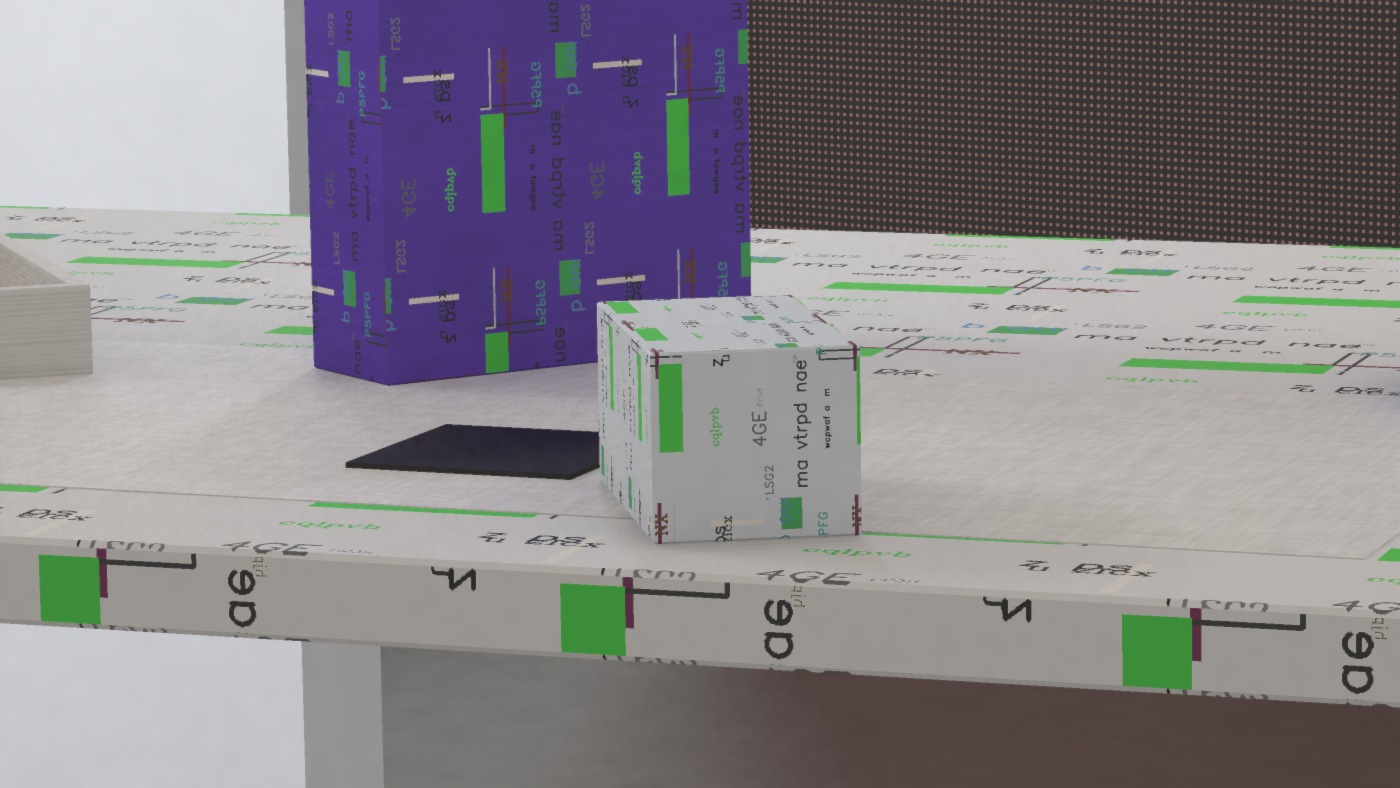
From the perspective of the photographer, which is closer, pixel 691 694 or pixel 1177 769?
pixel 1177 769

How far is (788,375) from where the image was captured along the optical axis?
1.68 metres

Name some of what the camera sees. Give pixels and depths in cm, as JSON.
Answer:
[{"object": "tile", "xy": [490, 452], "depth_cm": 184.5}]

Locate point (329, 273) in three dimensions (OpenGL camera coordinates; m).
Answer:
(-0.146, 0.047, -2.042)

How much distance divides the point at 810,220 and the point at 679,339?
4434mm

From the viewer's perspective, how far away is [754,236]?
2.45 metres

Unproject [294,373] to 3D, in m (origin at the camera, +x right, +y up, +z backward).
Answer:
(-0.160, 0.008, -2.048)

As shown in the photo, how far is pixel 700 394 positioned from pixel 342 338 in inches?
15.50

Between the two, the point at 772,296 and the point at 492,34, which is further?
the point at 492,34

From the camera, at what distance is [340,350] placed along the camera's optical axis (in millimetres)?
2041

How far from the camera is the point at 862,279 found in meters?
2.30

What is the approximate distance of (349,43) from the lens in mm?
2010

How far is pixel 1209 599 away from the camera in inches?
62.11

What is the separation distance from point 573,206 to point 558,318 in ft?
0.15

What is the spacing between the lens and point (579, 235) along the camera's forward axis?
2051 mm

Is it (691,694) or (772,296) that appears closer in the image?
(772,296)

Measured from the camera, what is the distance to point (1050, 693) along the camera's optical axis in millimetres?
5398

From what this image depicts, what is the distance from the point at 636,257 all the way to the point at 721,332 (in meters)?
0.36
